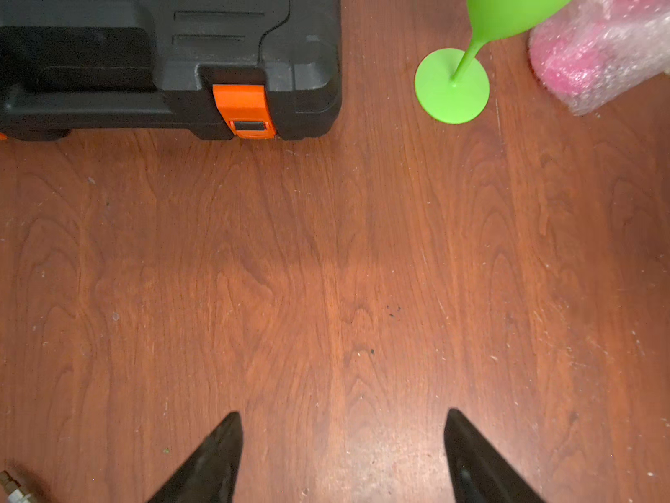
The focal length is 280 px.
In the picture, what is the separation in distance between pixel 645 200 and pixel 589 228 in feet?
0.21

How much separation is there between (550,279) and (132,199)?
38.5 cm

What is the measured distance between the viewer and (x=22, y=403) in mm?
235

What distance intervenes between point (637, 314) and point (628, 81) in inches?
7.87

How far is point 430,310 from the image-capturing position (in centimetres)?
24.5

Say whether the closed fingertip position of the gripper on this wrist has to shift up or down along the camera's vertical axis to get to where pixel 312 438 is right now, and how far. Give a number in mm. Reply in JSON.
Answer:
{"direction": "down", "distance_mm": 92}

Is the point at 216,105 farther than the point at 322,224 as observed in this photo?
No

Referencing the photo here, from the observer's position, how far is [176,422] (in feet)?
0.76

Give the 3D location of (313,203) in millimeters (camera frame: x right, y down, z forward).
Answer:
(-19, -41, 259)

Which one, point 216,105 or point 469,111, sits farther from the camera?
point 469,111

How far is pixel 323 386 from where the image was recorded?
0.774ft

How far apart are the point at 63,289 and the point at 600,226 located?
48.6 cm

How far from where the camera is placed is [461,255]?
252 millimetres

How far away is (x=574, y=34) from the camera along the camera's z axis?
234 millimetres

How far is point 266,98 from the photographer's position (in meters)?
0.21

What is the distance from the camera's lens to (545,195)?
26.0 centimetres

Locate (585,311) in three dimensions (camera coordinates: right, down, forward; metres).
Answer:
(0.228, 0.051, 0.244)

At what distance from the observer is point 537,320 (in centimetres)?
24.3

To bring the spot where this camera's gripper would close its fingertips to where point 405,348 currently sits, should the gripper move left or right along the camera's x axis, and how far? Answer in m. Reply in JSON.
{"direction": "right", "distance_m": 0.057}

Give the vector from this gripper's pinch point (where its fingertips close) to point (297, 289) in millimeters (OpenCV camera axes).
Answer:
(-37, -20, 154)

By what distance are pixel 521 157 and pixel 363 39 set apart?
0.19 metres

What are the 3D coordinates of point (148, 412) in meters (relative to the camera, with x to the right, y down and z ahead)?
(-0.151, 0.123, 0.234)

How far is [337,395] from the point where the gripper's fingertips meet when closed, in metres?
0.15

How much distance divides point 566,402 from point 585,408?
1.7cm
